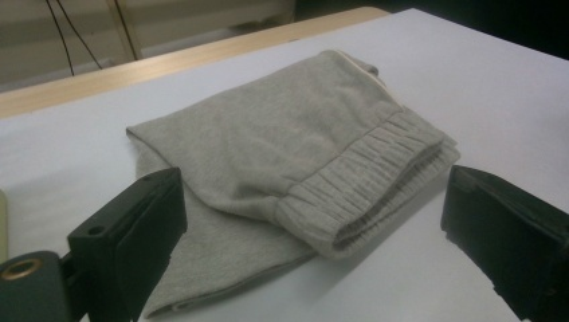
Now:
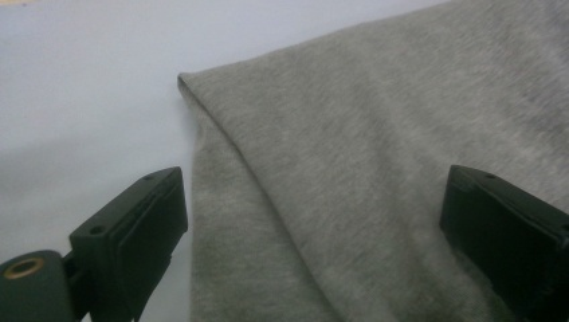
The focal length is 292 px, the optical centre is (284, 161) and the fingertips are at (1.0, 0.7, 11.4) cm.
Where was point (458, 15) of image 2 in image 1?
[270, 80]
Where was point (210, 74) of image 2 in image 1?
[141, 124]
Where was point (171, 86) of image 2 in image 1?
[121, 136]
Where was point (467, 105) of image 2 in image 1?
[272, 116]
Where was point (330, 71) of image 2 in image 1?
[204, 113]
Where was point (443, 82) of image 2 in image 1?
[261, 109]
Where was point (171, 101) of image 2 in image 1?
[121, 143]
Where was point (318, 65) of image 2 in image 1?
[198, 112]
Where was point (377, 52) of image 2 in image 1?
[228, 102]
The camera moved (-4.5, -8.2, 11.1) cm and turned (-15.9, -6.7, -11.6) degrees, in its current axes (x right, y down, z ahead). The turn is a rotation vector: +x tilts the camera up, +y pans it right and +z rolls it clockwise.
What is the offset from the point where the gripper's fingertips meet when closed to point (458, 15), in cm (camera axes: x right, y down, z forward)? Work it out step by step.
In image 1: (270, 80)
Lens distortion: small
Corrected for the turn = (270, 80) rotated by (15.9, 6.7, 11.6) degrees = (332, -15)
Disparity in x = 332 - 458 = -126 px
Pixels from centre = 332 - 284 = 48 px
Depth = (focal length * move right - pixels from centre * move ahead) / disparity = (292 * (-4.5) - 48 * 11.1) / (-126) = (-1314 - 532.8) / (-126) = -1846.8 / (-126) = 14.7 cm
Right of the camera = (x - centre x) * depth / focal length = (458 - 284) * 14.7 / 292 = 8.8 cm
Down from the camera = (y - centre y) * depth / focal length = (15 - 161) * 14.7 / 292 = -7.3 cm
From the fingertips = (right, down, depth) - fingertips = (8.8, -7.3, 14.7) - (1.0, 0.7, 11.4) = (7.8, -8.0, 3.3) cm
Would closing now pinch that exact spot? no
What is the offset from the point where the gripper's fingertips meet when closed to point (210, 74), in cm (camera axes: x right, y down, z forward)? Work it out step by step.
In image 1: (141, 124)
Lens distortion: small
Corrected for the turn = (141, 124) rotated by (15.9, 6.7, 11.6) degrees = (189, 14)
Disparity in y = 14 - 74 = -60 px
Pixels from centre = 14 - 161 = -147 px
Depth = (focal length * move down - pixels from centre * move ahead) / disparity = (292 * (-8.2) - (-147) * 11.1) / (-60) = (-2394.4 - (-1631.7)) / (-60) = -762.7 / (-60) = 12.7 cm
Right of the camera = (x - centre x) * depth / focal length = (210 - 284) * 12.7 / 292 = -3.2 cm
Down from the camera = (y - centre y) * depth / focal length = (74 - 161) * 12.7 / 292 = -3.8 cm
From the fingertips = (right, down, depth) - fingertips = (-3.2, -3.8, 12.7) - (1.0, 0.7, 11.4) = (-4.2, -4.5, 1.3) cm
Would closing now pinch that exact spot? no
